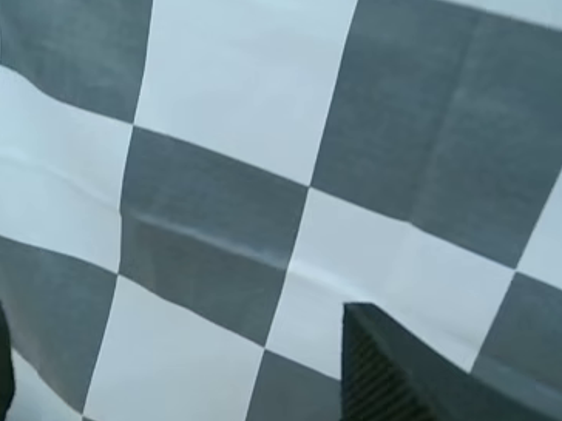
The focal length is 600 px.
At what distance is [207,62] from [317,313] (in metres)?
0.220

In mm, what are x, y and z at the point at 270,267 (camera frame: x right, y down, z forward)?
(-9, 46, 499)

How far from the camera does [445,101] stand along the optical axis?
39.5cm

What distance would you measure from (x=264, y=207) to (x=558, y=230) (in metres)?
0.209

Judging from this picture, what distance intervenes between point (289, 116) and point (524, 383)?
9.98 inches

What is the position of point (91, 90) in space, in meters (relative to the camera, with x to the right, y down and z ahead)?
(-0.160, -0.102, 0.490)

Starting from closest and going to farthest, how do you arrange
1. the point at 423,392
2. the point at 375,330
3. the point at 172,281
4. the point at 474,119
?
the point at 423,392 < the point at 375,330 < the point at 474,119 < the point at 172,281

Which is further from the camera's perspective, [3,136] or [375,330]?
[3,136]

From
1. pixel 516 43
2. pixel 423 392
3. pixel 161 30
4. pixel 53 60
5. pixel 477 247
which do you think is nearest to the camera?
pixel 423 392

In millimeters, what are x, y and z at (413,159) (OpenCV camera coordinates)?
(91, -36, 418)

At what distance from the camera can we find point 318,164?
0.448 meters

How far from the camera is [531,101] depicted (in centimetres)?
37.5

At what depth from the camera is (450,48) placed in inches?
15.07

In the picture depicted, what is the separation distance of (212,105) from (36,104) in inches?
6.80

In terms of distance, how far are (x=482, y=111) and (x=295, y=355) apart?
255 millimetres

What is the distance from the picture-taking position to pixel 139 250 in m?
0.538

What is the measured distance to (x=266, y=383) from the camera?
0.540m

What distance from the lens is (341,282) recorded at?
0.481 metres

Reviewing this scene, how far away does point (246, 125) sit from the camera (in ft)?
1.504

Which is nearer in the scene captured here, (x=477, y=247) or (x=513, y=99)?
(x=513, y=99)

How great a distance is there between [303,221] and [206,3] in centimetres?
18.2

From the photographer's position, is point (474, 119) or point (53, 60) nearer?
point (474, 119)

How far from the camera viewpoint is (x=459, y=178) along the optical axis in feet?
1.345
